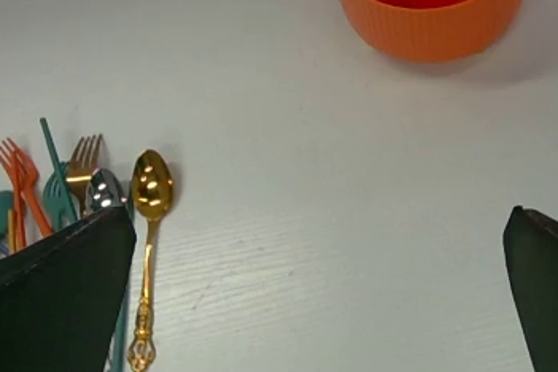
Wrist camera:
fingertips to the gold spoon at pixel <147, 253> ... 14.0 in
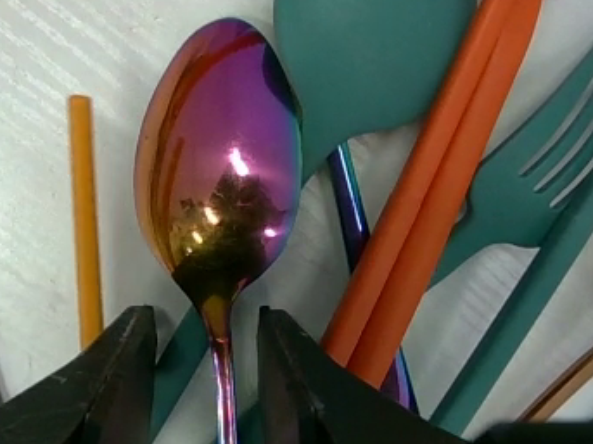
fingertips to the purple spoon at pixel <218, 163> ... 1.6 in
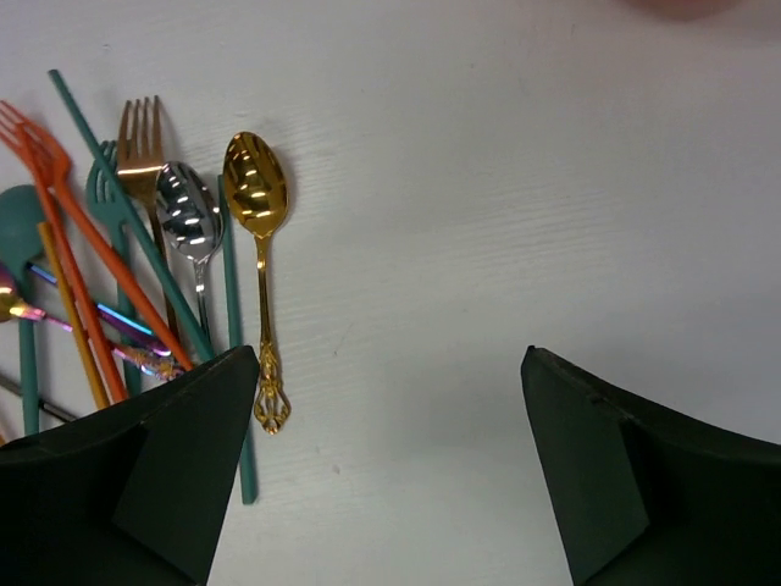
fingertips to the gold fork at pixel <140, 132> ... 8.0 in
